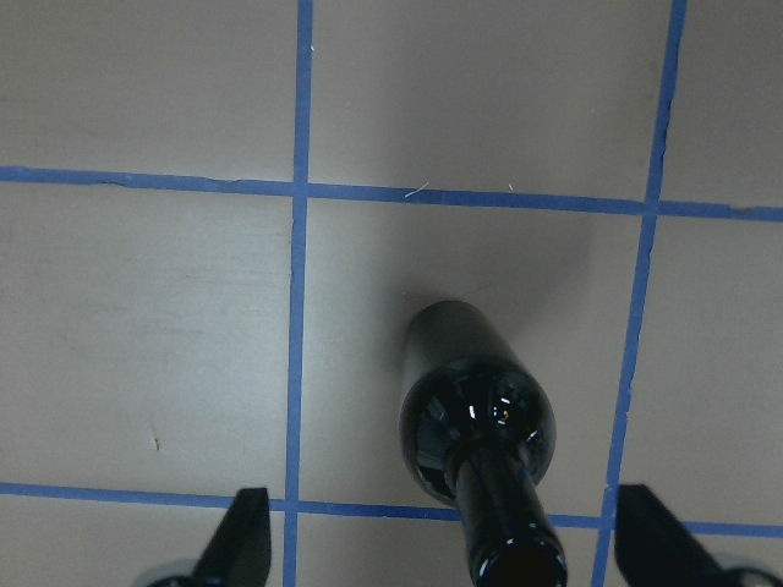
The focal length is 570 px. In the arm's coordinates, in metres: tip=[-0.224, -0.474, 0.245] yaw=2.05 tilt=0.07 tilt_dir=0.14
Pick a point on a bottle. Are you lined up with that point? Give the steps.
Bottle: at (477, 421)
Spot straight below the gripper: (427, 383)
Offset right in the picture: about 0.020 m
Offset up in the picture: about -0.009 m
Picture right, in the arm's axes = (cos(yaw), sin(yaw)) = (cos(2.05), sin(2.05)) = (-0.461, 0.887)
Picture up, in the arm's axes = (-sin(yaw), cos(yaw)) = (-0.887, -0.461)
Move = offset right * picture right + offset up * picture up = 0.020 * (-0.461, 0.887) + (-0.009) * (-0.887, -0.461) = (-0.001, 0.022) m
Target = tip + move = (-0.224, -0.474) + (-0.001, 0.022) = (-0.225, -0.452) m
Distance to move = sqrt((-0.001)^2 + 0.022^2) = 0.022 m
Lined up (within 0.02 m)? 0.022 >= 0.02, so no
